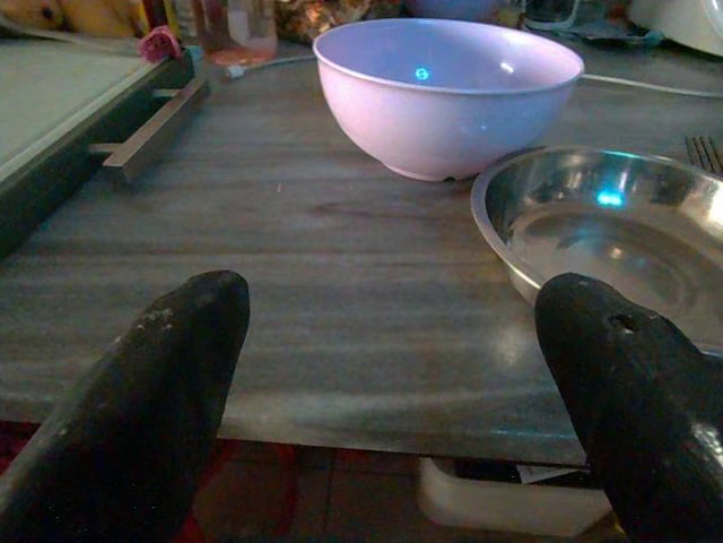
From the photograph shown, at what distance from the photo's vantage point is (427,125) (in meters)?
0.21

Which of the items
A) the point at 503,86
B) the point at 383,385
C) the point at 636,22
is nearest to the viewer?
the point at 383,385

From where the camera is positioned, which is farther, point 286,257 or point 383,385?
point 286,257

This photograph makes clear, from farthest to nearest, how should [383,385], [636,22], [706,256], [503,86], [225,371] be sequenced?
[636,22], [503,86], [706,256], [383,385], [225,371]

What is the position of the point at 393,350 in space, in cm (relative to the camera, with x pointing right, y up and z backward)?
(1.1, -3.0, -17.6)

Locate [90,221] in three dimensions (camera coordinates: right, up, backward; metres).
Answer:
(-0.138, 0.025, -0.231)

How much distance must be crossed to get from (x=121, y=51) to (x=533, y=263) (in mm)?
350

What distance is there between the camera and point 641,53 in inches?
19.86

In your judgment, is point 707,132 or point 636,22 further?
point 636,22

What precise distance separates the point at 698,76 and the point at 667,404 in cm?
52.4

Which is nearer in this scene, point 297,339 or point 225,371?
point 225,371

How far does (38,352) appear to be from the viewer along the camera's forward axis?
171mm

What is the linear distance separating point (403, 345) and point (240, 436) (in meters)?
0.07

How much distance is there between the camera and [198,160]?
11.16 inches

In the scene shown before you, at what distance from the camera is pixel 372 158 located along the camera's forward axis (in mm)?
288

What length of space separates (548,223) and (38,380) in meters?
0.23

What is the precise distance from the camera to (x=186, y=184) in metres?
0.26

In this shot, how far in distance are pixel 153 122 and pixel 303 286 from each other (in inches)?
6.75

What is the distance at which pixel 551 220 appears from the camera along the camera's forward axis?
0.23 metres

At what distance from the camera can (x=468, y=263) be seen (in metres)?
0.22

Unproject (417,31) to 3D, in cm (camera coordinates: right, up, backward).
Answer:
(3.5, 15.5, -29.7)

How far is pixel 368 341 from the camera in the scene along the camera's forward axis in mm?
179

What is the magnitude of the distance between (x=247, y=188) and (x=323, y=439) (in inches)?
6.26
